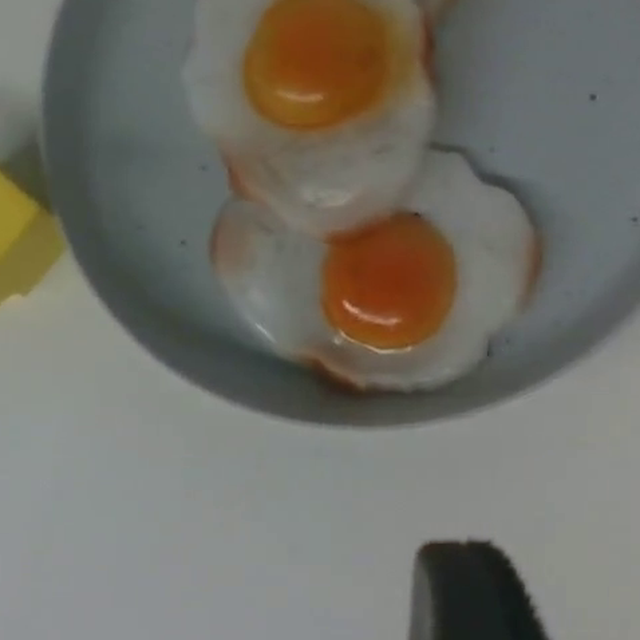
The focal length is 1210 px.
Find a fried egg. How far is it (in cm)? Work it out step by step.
Pixel: (379, 303)
Opposite edges: (240, 316), (538, 244)
Apparent size = sqrt((538 - 240)^2 + (316 - 244)^2) = 307 px
Actual size: about 8.5 cm
Distance from the camera = focal length * actual size / apparent size = 1210 * 8.5 / 307 = 33.5 cm
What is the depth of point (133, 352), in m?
0.37
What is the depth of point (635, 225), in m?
0.33
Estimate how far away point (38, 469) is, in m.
0.37
